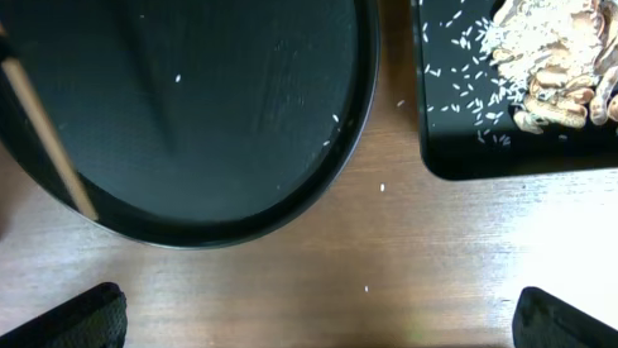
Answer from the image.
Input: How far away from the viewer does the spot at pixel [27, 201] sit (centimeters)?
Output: 43.4 cm
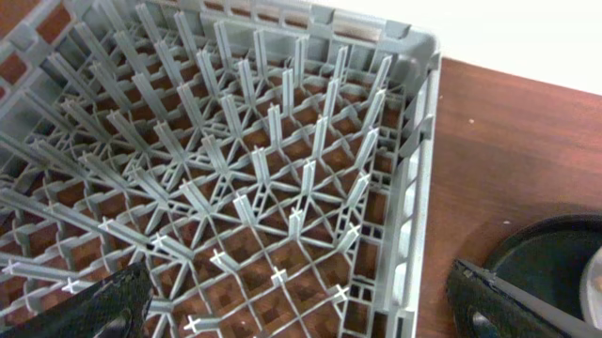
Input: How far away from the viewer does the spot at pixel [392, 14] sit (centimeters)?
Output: 45.9 cm
